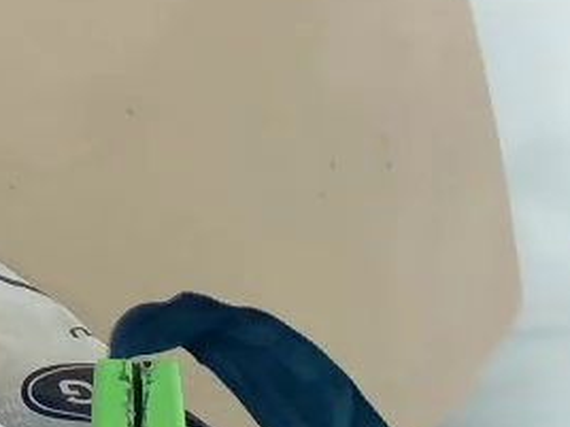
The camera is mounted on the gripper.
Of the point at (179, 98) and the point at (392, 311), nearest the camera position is the point at (179, 98).
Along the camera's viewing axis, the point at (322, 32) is 57.2 cm out.
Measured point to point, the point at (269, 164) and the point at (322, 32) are 12.2 cm apart.
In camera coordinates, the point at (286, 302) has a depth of 53.4 cm.
